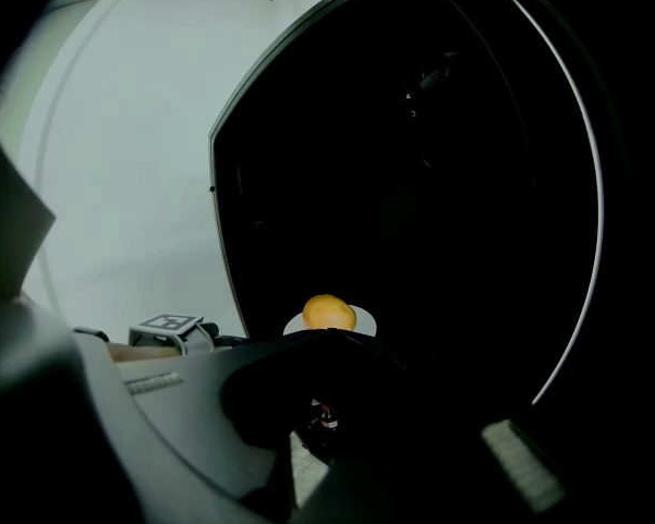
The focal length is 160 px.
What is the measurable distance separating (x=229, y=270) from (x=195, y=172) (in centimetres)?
17.8

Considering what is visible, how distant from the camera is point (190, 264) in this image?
0.800ft

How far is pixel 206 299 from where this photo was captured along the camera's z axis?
268 mm

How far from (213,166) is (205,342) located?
244mm

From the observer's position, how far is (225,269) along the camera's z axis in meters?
0.268

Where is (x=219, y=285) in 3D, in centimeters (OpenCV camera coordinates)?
(-19.8, 4.6, 27.2)

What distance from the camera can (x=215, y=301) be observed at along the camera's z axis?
0.902ft

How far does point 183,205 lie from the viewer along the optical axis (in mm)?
216

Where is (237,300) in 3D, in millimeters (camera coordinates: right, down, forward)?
(-156, 67, 262)

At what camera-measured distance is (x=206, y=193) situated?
0.228 meters

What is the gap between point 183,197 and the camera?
0.213 meters

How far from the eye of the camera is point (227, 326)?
0.960 ft

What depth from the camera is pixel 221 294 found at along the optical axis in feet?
0.909

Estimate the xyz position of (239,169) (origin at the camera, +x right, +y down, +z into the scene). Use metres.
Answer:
(-0.145, -0.149, 0.226)

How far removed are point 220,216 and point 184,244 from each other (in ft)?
0.303
